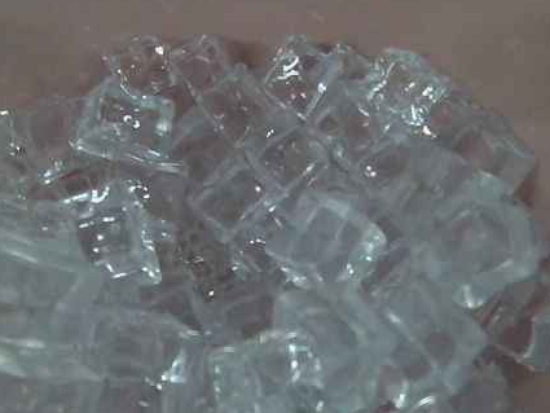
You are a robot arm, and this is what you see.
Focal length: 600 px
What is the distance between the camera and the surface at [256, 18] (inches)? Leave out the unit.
8.9
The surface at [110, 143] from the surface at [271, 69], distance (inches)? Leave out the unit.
2.4
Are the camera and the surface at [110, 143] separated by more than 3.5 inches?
yes
